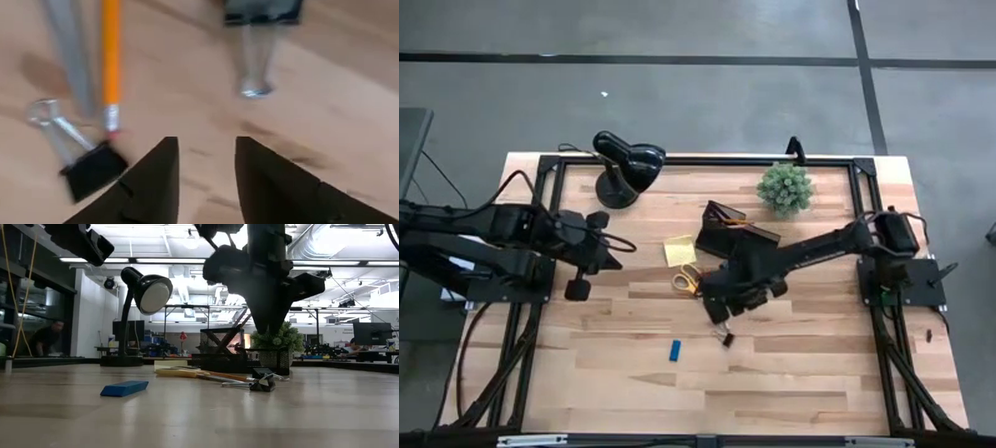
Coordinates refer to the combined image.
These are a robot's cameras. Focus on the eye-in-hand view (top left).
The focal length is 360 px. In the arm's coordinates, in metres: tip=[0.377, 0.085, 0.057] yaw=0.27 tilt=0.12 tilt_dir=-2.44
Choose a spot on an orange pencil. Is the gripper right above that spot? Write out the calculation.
Orange pencil: at (108, 1)
Spot straight below the gripper: (216, 77)
Offset right in the picture: about -0.046 m
Offset up in the picture: about 0.035 m
Picture right, in the arm's axes = (cos(yaw), sin(yaw)) = (cos(0.27), sin(0.27)) = (0.964, 0.267)
Picture up, in the arm's axes = (-sin(yaw), cos(yaw)) = (-0.267, 0.964)
Move = offset right * picture right + offset up * picture up = -0.046 * (0.964, 0.267) + 0.035 * (-0.267, 0.964) = (-0.054, 0.021) m
Target = tip + move = (0.377, 0.085) + (-0.054, 0.021) = (0.323, 0.106) m
Length of the move = sqrt((-0.054)^2 + 0.021^2) = 0.058 m
Lined up (within 0.02 m)? 0.058 >= 0.02, so no
